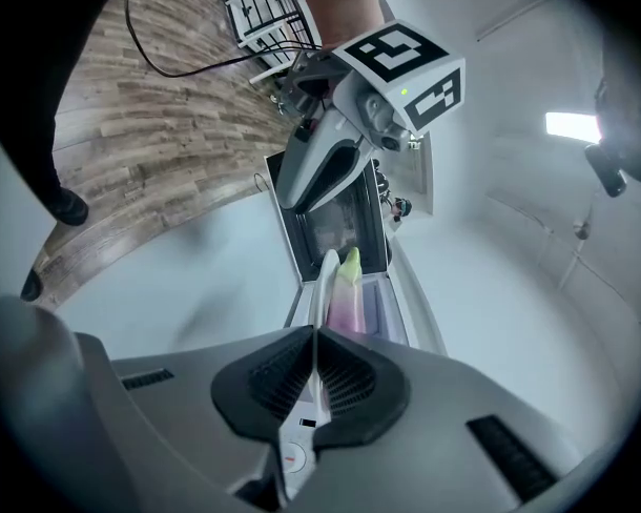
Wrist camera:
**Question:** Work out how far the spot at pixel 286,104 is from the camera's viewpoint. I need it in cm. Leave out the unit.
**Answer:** 245.8

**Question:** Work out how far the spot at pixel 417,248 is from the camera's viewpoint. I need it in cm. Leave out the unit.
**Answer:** 203.4

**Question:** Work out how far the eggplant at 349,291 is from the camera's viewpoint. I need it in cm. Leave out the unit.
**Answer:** 15.7

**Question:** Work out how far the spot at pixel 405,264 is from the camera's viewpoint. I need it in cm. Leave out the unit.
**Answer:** 198.0

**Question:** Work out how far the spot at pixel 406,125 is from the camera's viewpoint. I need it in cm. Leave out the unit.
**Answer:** 10.1

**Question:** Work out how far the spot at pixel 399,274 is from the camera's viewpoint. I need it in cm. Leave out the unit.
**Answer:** 189.0

